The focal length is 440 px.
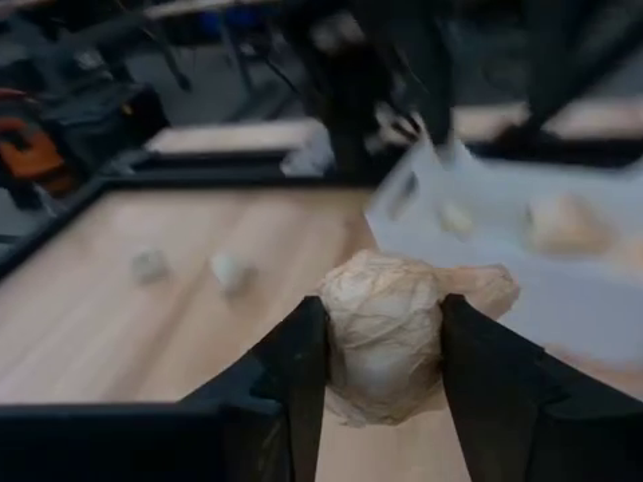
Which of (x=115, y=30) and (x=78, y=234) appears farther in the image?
(x=115, y=30)

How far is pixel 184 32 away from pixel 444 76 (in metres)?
4.54

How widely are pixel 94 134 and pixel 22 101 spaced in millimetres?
777

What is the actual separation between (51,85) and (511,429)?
141.15 inches

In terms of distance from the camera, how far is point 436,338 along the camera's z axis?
94mm

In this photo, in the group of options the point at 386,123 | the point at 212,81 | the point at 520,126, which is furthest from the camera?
the point at 212,81

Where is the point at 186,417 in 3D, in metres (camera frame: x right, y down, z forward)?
(-0.011, 0.015, 0.036)

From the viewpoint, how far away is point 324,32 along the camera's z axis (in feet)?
0.73

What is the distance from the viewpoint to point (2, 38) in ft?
9.91

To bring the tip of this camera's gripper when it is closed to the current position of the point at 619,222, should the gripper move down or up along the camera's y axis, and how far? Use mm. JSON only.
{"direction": "up", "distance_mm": 34}

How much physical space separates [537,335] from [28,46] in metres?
3.51

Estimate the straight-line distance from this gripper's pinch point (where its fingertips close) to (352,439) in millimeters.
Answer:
180

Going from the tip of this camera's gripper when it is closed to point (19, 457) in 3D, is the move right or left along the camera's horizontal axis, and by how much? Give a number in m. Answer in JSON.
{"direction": "left", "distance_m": 0.042}

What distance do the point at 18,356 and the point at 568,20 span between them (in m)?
0.47

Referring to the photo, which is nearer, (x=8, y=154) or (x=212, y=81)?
(x=8, y=154)

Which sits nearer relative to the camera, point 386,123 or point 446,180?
point 446,180

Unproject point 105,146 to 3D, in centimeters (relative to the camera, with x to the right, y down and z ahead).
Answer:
(-103.3, -45.2, 214.7)

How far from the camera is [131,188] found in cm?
60.7

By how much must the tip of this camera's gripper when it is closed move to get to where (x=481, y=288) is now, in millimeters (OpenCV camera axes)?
(26, -7, 6)

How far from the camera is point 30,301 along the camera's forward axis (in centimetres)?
46.0

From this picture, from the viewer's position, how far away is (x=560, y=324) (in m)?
0.25

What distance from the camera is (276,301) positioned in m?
0.37

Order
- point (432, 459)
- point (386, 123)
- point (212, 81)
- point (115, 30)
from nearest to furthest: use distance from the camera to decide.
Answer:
point (432, 459) → point (386, 123) → point (115, 30) → point (212, 81)

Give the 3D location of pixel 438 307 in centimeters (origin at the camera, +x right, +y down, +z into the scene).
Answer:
(2.7, 1.5, 9.7)

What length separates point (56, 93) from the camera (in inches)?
113.65

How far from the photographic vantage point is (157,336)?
37.0 cm

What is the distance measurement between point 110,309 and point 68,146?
2.18 meters
